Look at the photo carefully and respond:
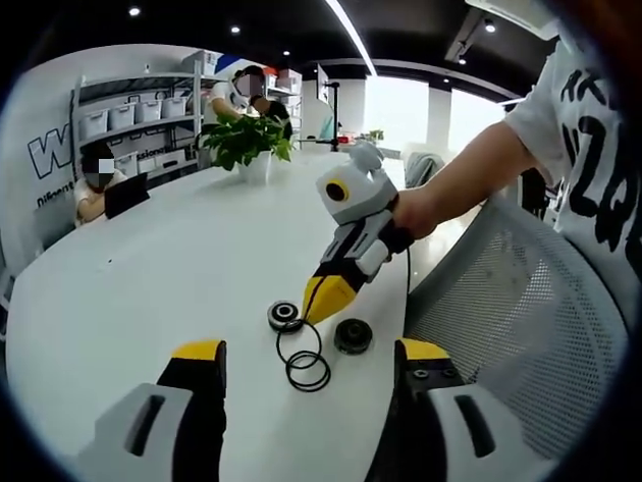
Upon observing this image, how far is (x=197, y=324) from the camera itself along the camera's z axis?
23.5 cm

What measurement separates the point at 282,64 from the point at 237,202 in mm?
4999

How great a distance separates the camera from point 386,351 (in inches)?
8.58

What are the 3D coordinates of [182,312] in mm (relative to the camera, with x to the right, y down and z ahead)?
(-196, 100, 249)

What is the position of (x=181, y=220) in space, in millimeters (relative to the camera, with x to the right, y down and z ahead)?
(-392, -59, 517)

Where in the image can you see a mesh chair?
(506, 304)

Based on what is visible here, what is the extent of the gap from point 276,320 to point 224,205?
48.8cm

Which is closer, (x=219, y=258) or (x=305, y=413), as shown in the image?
(x=305, y=413)

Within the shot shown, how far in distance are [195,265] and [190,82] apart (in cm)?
286.5

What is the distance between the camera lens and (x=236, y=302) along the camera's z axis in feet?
0.912

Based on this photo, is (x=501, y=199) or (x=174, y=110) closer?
(x=501, y=199)

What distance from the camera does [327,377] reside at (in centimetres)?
18.9

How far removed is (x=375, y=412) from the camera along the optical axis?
15.4cm

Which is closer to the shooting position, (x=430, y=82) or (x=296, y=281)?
(x=296, y=281)

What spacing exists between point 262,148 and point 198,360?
0.814m

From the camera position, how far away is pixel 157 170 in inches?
68.26

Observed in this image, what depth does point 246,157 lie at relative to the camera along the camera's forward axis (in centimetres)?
75.1

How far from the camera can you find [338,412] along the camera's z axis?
6.14 inches
